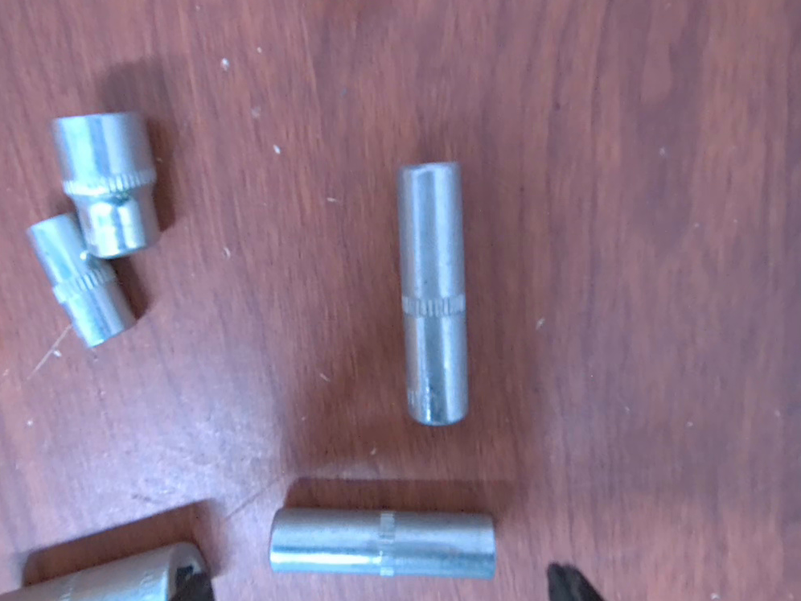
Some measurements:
Camera distance of the slim steel socket (cm)? Answer in a sentence.

I'd say 10.9 cm.

What is the longest measurement of the slim steel socket (cm)? Tell me briefly.

Looks like 4.6 cm.

